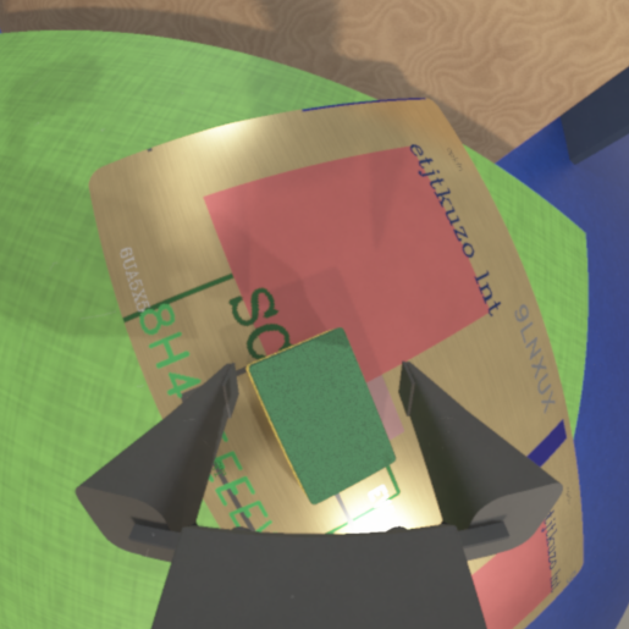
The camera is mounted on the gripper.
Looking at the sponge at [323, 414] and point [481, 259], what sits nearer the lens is the sponge at [323, 414].
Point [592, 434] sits 1396 mm from the camera.
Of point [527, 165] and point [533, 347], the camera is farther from point [527, 165].
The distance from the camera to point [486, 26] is 300 mm.
